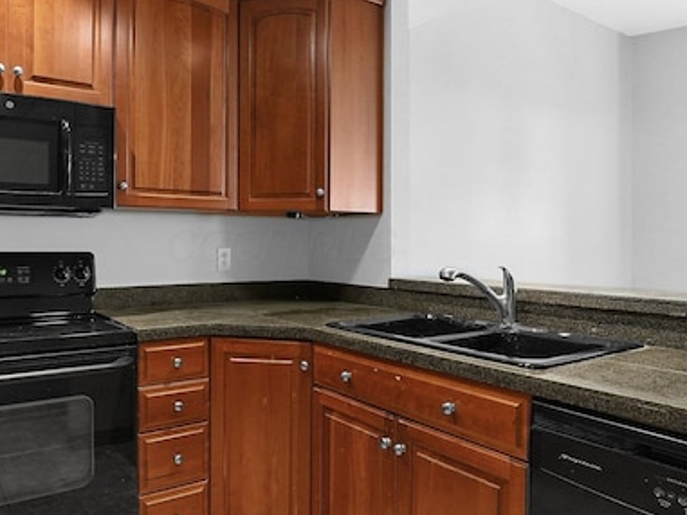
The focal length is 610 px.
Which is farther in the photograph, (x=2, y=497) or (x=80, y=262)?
(x=80, y=262)

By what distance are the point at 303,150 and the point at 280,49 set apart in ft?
1.42

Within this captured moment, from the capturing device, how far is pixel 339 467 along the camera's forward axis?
6.56 ft

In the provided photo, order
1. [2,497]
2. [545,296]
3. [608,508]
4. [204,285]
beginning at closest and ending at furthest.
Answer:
[608,508] → [2,497] → [545,296] → [204,285]

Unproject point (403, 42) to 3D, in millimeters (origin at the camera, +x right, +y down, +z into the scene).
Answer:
(251, -938, 2672)

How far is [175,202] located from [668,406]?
1.77 meters

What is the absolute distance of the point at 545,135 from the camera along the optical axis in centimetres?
404

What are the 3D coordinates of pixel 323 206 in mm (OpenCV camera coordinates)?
(-86, -210, 2477)

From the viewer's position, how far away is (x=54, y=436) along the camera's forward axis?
70.3 inches

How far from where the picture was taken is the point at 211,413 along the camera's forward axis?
2138 mm

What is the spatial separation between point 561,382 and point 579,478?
7.6 inches

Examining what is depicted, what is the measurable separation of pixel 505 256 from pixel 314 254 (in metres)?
1.36

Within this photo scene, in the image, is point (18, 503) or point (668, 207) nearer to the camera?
point (18, 503)

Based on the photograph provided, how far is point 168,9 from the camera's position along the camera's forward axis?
2310 mm

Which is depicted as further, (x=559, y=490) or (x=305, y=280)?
(x=305, y=280)

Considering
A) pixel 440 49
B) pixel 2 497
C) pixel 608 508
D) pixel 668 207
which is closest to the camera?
pixel 608 508

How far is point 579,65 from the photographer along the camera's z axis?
14.2 ft

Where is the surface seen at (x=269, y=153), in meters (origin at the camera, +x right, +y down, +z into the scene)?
(-0.31, -0.43, 2.51)

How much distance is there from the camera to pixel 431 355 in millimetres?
1644

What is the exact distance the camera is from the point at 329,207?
249cm

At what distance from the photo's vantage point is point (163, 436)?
80.2 inches

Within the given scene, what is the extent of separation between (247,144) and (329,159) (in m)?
0.35

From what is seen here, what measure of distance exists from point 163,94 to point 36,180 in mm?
609
